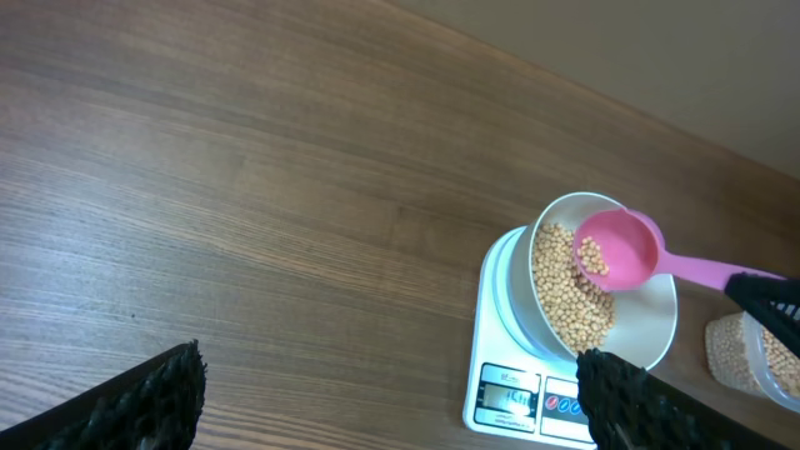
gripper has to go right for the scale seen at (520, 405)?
Yes

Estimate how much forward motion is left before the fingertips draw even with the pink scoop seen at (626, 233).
255 mm

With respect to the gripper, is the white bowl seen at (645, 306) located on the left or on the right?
Right

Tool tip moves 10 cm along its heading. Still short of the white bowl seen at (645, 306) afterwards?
Yes

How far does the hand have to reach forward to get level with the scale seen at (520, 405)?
201 mm

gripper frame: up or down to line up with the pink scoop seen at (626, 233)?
Down

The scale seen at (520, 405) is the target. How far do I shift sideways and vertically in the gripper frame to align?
115 mm to the right, 253 mm down

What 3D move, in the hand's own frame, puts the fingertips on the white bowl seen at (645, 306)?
244 mm to the right, 177 mm down, 255 mm forward

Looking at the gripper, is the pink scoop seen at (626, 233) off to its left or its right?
Right

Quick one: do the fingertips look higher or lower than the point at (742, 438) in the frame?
Higher

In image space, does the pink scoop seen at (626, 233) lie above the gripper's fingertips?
Yes

